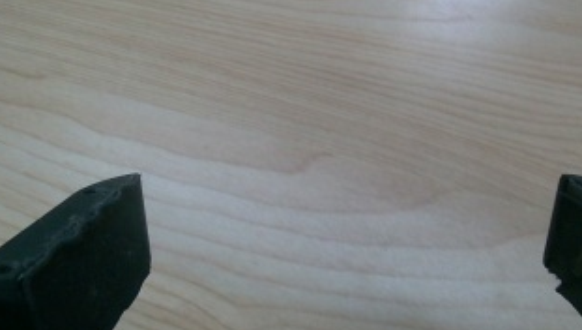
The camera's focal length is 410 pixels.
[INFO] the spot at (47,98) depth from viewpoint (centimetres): 18.8
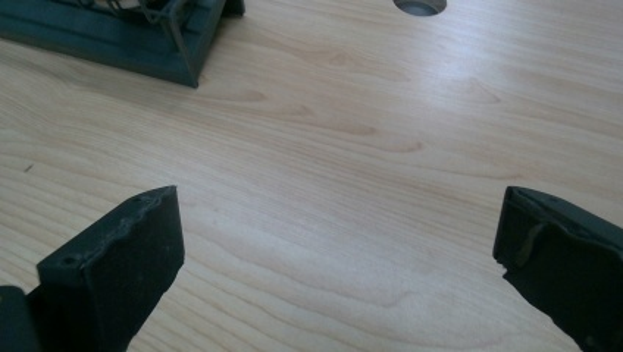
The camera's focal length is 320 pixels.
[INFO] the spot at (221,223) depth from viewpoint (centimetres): 19.0
